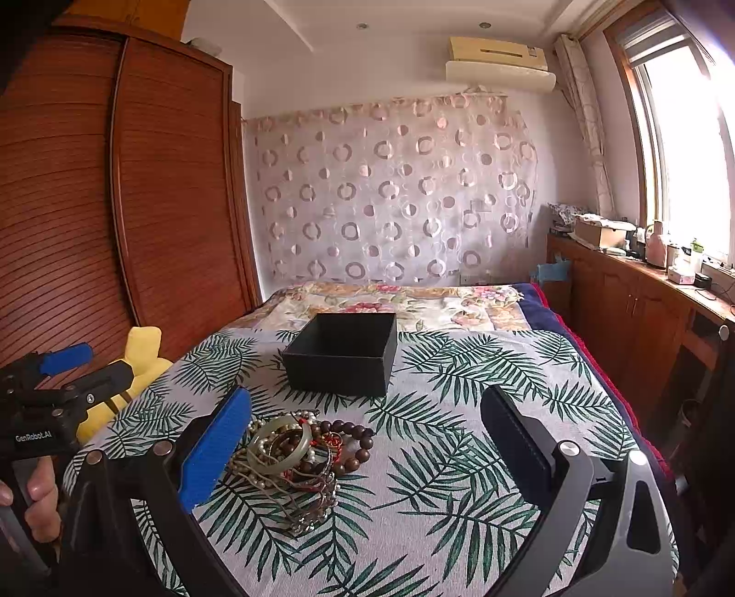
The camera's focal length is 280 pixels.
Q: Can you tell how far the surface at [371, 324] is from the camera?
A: About 424 millimetres from the camera.
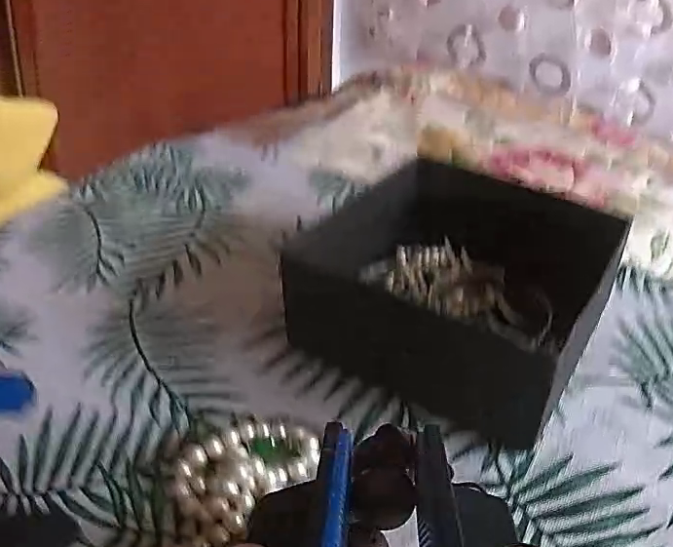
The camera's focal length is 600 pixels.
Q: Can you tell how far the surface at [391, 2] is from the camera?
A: About 2155 millimetres from the camera.
